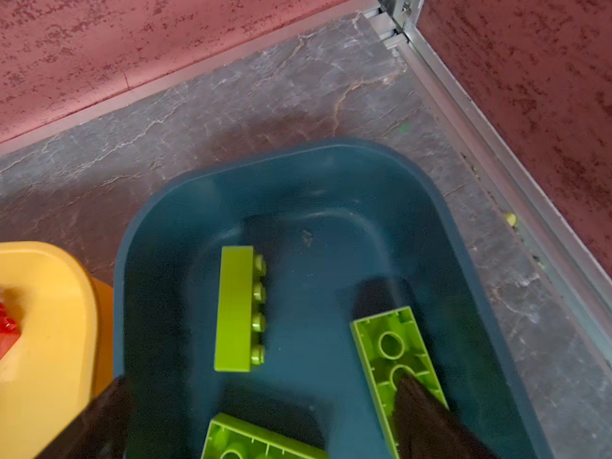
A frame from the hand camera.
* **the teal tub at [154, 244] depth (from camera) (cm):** 16.9
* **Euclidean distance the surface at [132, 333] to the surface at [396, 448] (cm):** 13.8
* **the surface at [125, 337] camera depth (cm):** 14.0
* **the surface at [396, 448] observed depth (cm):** 16.8
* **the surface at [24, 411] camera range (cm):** 18.2
